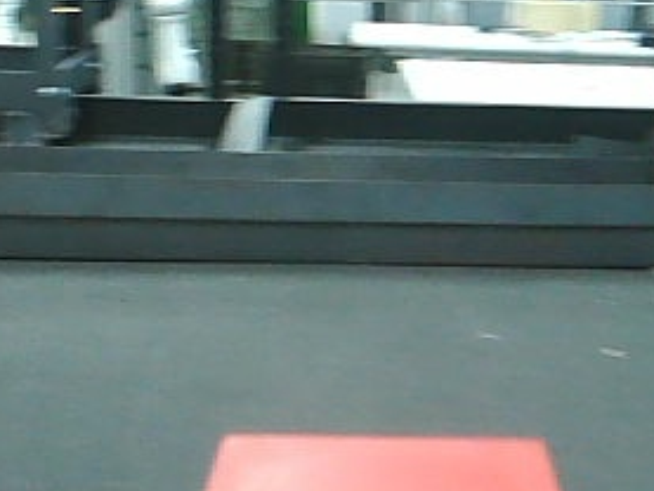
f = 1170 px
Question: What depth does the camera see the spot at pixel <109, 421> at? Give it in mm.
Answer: 759 mm

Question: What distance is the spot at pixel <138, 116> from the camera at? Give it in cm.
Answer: 178.4 cm

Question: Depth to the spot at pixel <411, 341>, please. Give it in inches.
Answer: 35.4 in

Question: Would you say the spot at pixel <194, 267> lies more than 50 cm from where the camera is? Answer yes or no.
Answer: Yes

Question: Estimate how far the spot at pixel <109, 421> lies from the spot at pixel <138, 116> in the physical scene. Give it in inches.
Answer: 42.5 in

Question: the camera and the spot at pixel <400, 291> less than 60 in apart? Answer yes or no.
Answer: Yes

